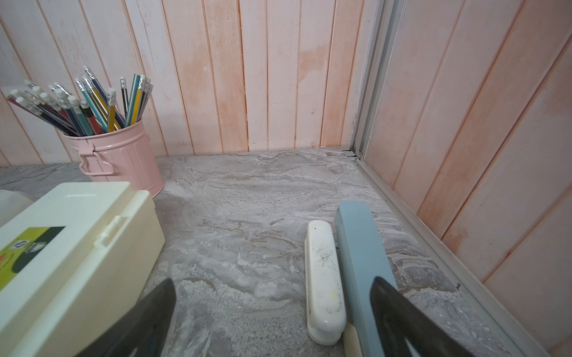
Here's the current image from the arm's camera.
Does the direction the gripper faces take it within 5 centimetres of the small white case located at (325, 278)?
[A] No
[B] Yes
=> [A] No
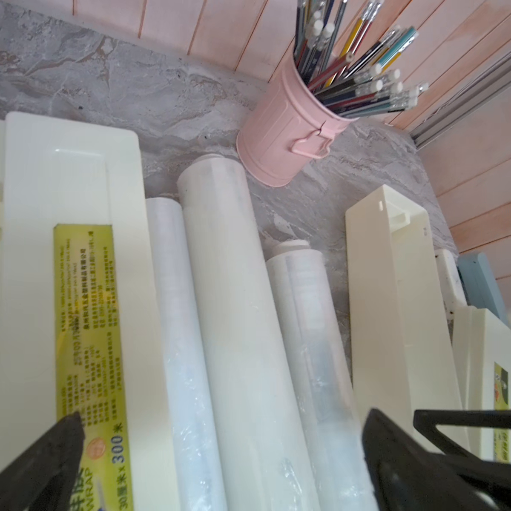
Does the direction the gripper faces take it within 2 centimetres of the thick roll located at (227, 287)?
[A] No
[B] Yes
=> [A] No
